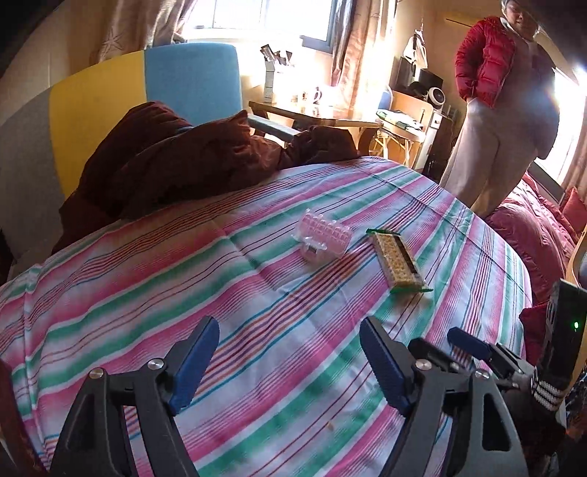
The distance from the camera to point (232, 414) is fourteen centimetres.
Point (336, 410) appears at a camera distance of fourteen centimetres.
Depth comparison of point (150, 238) and point (407, 363): the farther is point (150, 238).
Weighing point (171, 145) against point (254, 222) for camera distance, the nearer is point (171, 145).
